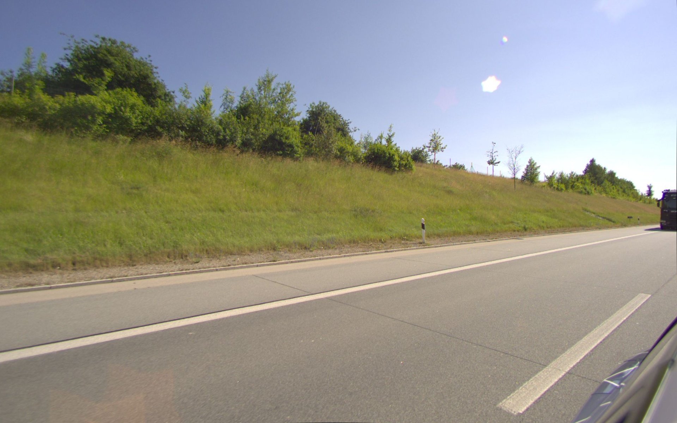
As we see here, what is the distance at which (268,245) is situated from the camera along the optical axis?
464 inches

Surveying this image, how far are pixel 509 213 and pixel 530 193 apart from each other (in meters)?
16.8

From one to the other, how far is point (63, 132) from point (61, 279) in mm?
10451

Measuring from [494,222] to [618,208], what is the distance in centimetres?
4489

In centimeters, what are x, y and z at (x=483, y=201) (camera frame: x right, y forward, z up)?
(1213, 2833, 49)

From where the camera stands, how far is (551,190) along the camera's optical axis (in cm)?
5039

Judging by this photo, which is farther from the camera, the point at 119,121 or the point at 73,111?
the point at 119,121

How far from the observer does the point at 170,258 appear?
9567mm

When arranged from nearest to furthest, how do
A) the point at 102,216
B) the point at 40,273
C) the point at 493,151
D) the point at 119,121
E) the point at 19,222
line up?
the point at 40,273 < the point at 19,222 < the point at 102,216 < the point at 119,121 < the point at 493,151

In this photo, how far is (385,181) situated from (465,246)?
1046cm

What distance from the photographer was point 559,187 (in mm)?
58001

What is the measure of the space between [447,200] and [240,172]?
47.2 feet

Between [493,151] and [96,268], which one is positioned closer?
[96,268]

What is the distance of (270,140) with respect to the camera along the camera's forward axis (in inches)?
851

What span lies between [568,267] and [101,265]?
1193 centimetres

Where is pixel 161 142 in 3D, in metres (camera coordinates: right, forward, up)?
(-8.02, 16.30, 2.91)

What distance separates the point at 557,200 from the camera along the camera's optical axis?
144 ft

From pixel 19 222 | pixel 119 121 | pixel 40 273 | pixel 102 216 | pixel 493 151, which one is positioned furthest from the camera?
pixel 493 151

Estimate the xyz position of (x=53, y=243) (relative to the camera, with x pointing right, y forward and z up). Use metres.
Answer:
(-6.86, 8.56, -0.84)

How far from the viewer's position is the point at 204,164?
16.4 m

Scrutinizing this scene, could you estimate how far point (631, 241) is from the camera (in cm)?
1752

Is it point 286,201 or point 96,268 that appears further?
point 286,201

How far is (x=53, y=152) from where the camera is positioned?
41.7 feet
